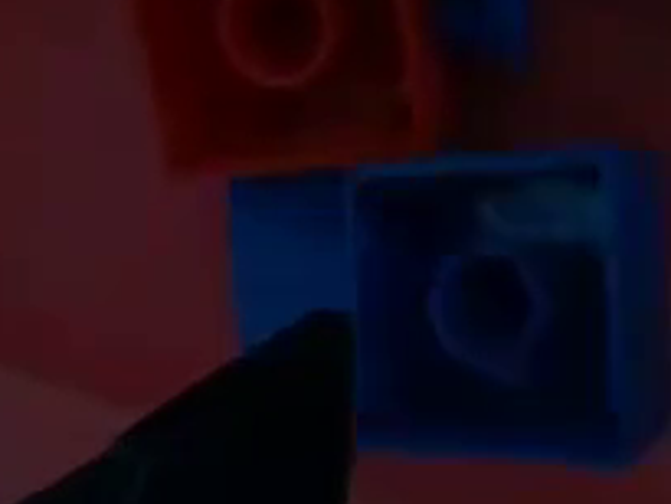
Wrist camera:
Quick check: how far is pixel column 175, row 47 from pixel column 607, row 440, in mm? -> about 66 mm
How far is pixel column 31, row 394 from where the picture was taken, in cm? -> about 20 cm
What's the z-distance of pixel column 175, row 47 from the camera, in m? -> about 0.12 m
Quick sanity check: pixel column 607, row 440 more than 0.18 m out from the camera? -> no
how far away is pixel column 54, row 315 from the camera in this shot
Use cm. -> about 19 cm
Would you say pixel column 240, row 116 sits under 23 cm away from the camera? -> yes
